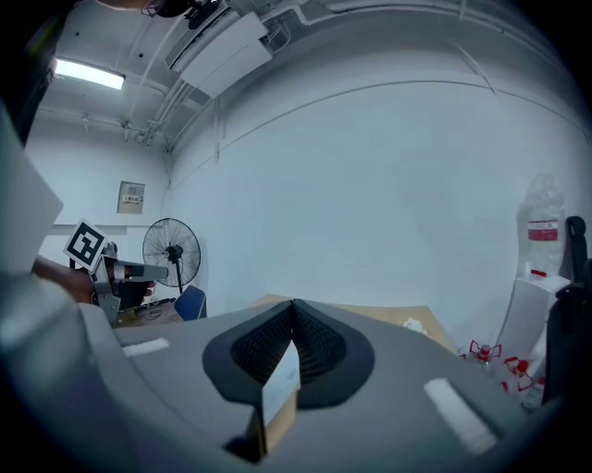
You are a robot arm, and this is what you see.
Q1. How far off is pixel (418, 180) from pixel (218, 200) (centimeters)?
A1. 160.0 centimeters

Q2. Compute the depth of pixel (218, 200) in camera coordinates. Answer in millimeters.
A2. 1327 millimeters

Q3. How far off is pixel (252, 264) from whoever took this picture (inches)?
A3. 41.6 inches

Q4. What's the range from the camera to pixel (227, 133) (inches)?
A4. 52.5 inches

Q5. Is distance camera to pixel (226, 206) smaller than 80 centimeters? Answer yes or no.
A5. no

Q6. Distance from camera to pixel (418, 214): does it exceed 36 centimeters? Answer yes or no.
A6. yes

